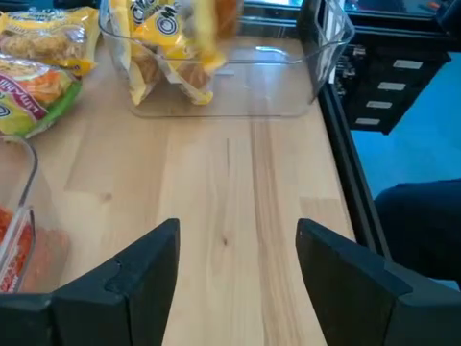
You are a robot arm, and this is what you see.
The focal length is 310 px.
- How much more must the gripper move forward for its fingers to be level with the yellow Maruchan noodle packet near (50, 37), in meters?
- Estimated 0.326 meters.
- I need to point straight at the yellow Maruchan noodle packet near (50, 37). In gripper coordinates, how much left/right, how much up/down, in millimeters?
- In gripper coordinates, pointing the fingers straight at the yellow Maruchan noodle packet near (50, 37) calls for a shift of 210 millimeters left and 88 millimeters up.
